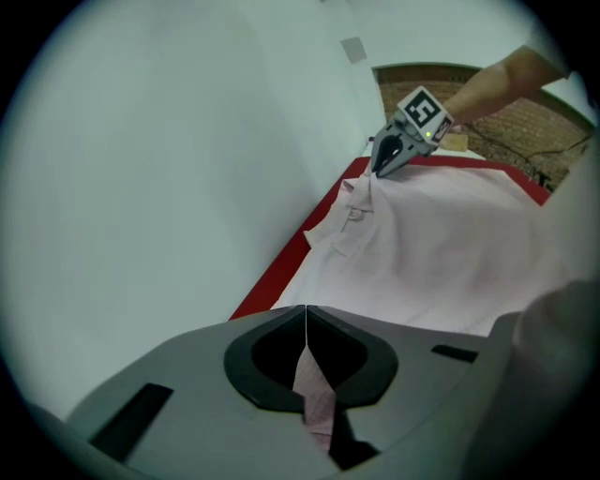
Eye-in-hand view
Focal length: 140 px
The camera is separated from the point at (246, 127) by 153 millimeters.
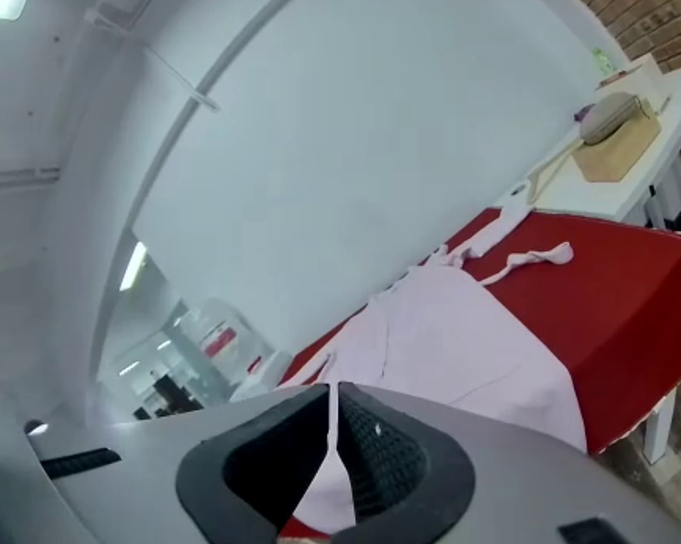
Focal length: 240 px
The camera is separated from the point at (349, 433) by 89 millimeters.
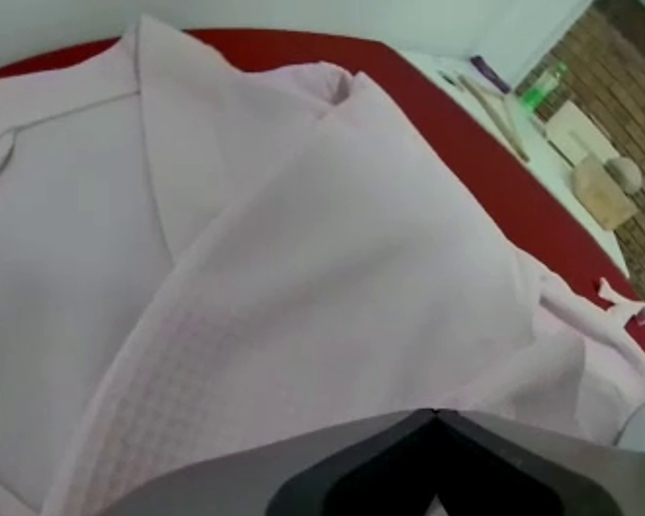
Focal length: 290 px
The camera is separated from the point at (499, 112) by 507 millimeters.
